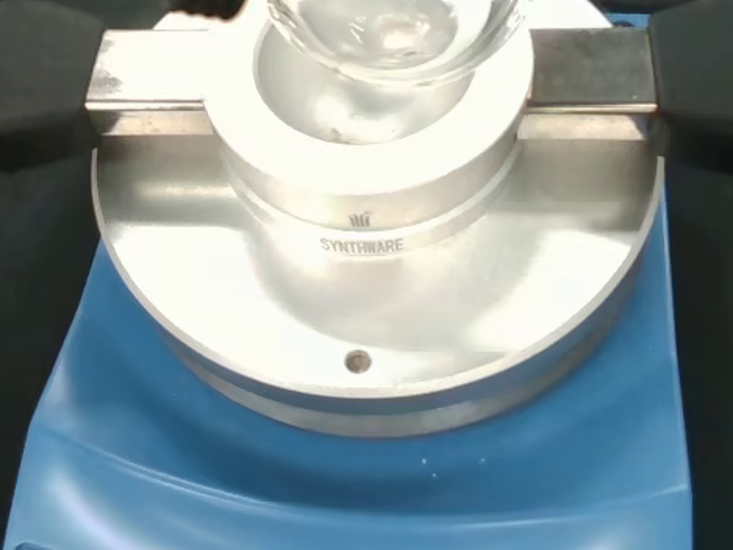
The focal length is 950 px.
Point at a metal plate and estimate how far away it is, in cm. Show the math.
Position in the image: (418, 341)
Edge pixels: (129, 284), (628, 288)
Apparent size = √((628 - 129)² + (288 - 284)²) = 499 px
Physical size ≈ 11.6 cm
Distance from the camera = focal length · physical size / apparent size = 950 · 11.6 / 499 = 22.1 cm
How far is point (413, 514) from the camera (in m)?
0.219
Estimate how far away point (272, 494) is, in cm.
22.3
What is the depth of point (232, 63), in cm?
22.4
